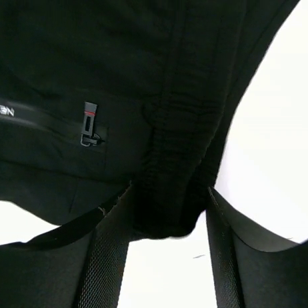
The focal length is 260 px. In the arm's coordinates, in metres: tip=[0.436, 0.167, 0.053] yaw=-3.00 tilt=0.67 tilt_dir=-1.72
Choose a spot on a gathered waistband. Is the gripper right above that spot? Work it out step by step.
Gathered waistband: pixel (174, 160)
Going straight down, the gripper lands at: (165, 184)
Error right in the picture: about 0.005 m
Error up in the picture: about 0.015 m
Picture right, in the arm's axes = (cos(yaw), sin(yaw)) = (cos(-3.00), sin(-3.00)) = (-0.990, -0.141)
Picture up, in the arm's axes = (-sin(yaw), cos(yaw)) = (0.141, -0.990)
Move = error right * picture right + error up * picture up = 0.005 * (-0.990, -0.141) + 0.015 * (0.141, -0.990) = (-0.003, -0.016) m
Goal = tip + move = (0.436, 0.167) + (-0.003, -0.016) = (0.433, 0.151) m
Length of the move = sqrt((-0.003)^2 + (-0.016)^2) = 0.016 m
Lined up (within 0.02 m)? 0.016 < 0.02, so yes
